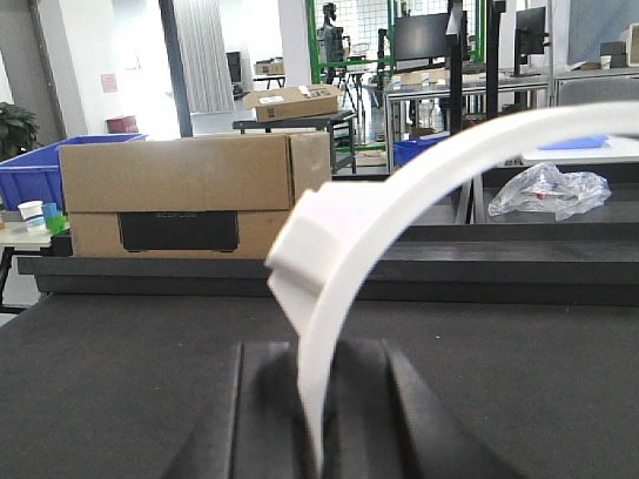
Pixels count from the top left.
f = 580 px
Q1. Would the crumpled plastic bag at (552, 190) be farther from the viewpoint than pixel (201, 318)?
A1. yes

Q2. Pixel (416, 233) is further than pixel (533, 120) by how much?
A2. around 1069 mm

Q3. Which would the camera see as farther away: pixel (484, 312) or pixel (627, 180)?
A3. pixel (627, 180)

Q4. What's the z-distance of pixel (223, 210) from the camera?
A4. around 1021 mm

